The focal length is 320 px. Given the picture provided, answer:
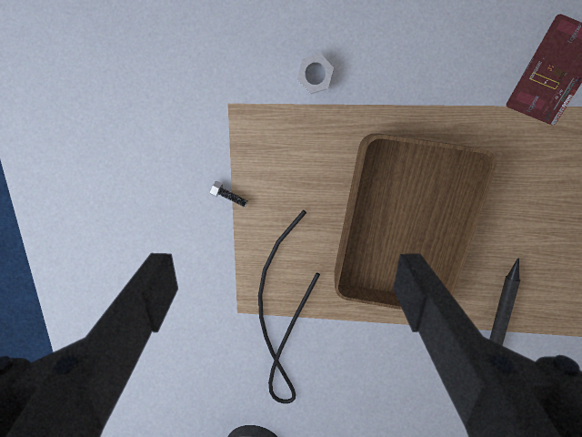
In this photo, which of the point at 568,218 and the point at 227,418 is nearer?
the point at 568,218

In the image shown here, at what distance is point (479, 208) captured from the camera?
1.042ft

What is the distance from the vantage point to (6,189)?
121.1 centimetres

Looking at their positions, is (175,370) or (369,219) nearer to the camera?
(369,219)

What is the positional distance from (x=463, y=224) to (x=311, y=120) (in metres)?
0.199

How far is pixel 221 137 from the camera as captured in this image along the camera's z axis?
0.355 metres

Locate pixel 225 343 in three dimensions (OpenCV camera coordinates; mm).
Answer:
(-90, 173, 439)

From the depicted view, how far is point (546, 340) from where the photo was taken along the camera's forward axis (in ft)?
1.281

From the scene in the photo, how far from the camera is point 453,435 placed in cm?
44.9

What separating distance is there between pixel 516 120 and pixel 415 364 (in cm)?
31.5

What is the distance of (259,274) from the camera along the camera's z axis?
40.1 cm

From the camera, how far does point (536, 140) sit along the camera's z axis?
1.063ft

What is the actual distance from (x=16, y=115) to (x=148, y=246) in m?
0.211

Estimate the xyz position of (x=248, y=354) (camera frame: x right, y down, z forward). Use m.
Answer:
(-0.059, 0.189, 0.441)

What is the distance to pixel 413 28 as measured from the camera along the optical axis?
0.306 m

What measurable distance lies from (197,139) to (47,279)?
11.74 inches

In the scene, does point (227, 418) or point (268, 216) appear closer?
point (268, 216)
